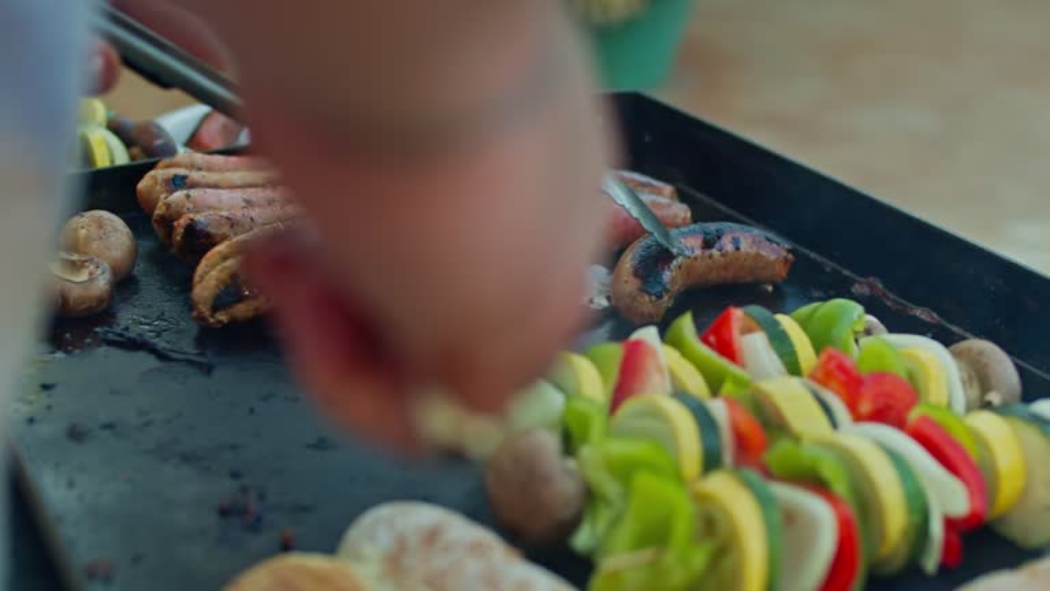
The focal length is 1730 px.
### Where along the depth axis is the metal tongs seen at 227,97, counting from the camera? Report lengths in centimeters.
approximately 89.2 cm

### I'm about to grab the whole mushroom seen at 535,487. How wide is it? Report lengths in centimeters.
approximately 3.6 cm

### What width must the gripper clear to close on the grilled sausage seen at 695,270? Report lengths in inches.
approximately 1.2 in

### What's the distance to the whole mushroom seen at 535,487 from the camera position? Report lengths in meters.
approximately 0.668 m

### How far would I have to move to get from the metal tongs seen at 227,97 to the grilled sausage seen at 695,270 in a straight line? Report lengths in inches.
approximately 10.2 in

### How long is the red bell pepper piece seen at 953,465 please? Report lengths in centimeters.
approximately 5.1 cm

